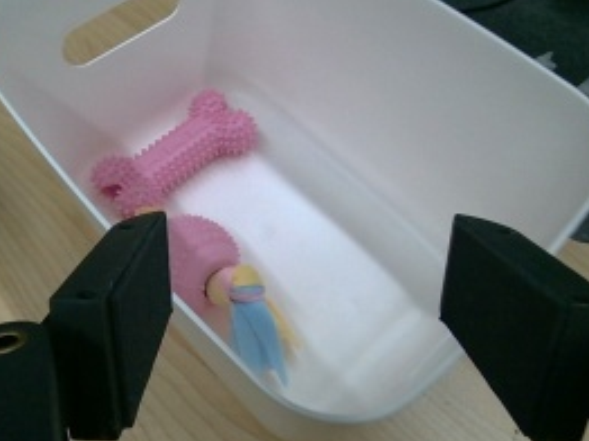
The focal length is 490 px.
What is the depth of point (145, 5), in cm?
44.7
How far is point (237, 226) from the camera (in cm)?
33.3
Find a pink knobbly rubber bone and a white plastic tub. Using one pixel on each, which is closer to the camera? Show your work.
Pink knobbly rubber bone: pixel (136, 181), depth ≈ 32.1 cm
White plastic tub: pixel (421, 127), depth ≈ 28.3 cm
Comparison: 28.3 < 32.1
Closer to the camera: white plastic tub
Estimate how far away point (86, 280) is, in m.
0.075
